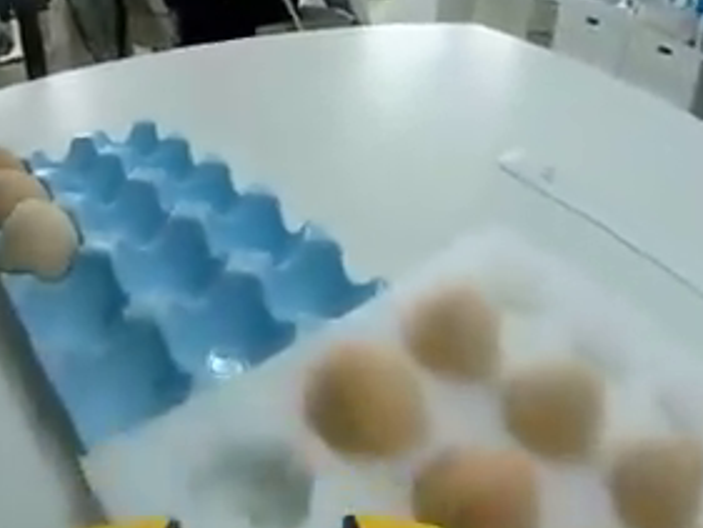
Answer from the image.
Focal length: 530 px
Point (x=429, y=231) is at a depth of 335 millimeters.
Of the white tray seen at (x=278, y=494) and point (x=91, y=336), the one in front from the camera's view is the white tray seen at (x=278, y=494).
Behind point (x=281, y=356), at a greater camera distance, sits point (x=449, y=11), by 2811 millimeters.
